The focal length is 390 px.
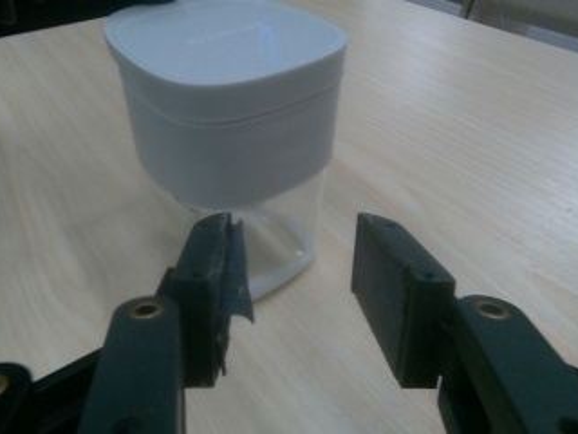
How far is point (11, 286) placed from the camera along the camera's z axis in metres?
0.19

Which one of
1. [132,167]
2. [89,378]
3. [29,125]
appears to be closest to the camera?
[89,378]

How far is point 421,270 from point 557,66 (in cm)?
45.6

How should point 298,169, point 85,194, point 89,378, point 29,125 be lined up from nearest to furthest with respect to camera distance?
point 89,378
point 298,169
point 85,194
point 29,125

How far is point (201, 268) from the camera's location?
74 mm

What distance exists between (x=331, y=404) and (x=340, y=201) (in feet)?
0.41

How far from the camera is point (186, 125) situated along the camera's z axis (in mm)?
122

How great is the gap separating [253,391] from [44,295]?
116mm

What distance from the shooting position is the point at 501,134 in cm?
32.1

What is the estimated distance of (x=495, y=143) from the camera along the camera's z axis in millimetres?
310

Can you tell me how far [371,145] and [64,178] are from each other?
0.22 meters

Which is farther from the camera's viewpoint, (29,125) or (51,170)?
(29,125)

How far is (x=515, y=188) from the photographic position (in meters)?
0.27

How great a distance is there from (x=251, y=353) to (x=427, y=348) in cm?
11.3

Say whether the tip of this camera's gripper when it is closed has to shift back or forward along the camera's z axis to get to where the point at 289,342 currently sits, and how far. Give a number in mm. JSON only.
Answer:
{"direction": "forward", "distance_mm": 68}

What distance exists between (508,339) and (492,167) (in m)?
0.25

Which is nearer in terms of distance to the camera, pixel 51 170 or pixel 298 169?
pixel 298 169

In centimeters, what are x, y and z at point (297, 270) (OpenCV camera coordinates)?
(0.4, 2.8, 20.8)

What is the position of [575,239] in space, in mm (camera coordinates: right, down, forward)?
(166, 13, 241)

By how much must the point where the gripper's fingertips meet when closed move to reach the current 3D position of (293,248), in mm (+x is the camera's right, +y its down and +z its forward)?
(2, 11, 107)

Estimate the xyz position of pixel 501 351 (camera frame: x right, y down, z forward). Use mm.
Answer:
(32, 20, 62)

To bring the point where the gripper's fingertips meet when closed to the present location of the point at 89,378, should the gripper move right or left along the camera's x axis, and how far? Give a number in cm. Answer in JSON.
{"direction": "left", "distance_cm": 3.3}

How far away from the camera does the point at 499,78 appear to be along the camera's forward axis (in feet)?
1.29

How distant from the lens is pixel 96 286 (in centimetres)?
19.4

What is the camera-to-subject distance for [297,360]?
0.573ft

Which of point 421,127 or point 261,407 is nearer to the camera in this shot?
point 261,407

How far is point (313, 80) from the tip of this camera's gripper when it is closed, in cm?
5.4
